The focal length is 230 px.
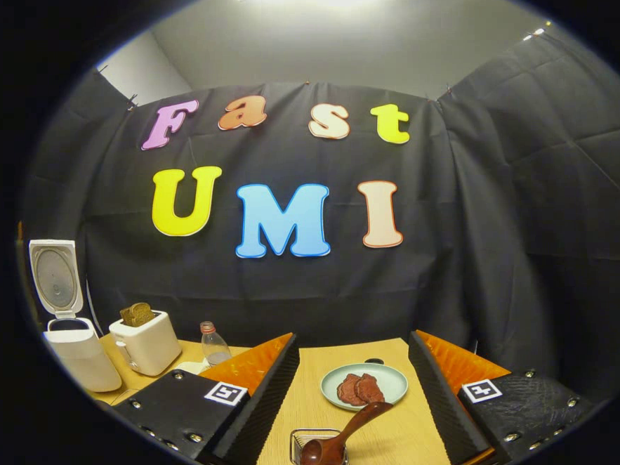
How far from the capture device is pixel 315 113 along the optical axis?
90.7 centimetres

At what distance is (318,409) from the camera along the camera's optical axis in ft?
1.115

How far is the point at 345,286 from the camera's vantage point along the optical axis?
82.3 cm

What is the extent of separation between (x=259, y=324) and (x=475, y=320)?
826 mm

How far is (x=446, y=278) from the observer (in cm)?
77.0

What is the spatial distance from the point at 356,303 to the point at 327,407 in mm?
501

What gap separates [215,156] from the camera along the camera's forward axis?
84.4cm

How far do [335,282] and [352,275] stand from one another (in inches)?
2.80

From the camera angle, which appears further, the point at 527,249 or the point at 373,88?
the point at 373,88

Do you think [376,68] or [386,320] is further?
[376,68]

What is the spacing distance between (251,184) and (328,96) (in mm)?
619

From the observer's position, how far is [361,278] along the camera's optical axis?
0.825 meters

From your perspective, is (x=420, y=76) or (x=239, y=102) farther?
(x=420, y=76)

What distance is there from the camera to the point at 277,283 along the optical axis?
32.53 inches

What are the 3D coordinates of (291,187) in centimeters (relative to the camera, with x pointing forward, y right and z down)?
(87.7, -7.8, -19.9)

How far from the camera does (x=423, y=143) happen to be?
92.2cm

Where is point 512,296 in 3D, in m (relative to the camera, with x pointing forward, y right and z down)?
(0.516, 0.680, 0.249)

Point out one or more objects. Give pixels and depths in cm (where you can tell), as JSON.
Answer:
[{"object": "bottle", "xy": [211, 344], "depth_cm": 38.8}, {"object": "rice cooker", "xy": [74, 349]}, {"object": "toaster", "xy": [146, 343]}, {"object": "bench", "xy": [393, 447]}, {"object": "plate", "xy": [328, 385], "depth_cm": 42.1}]
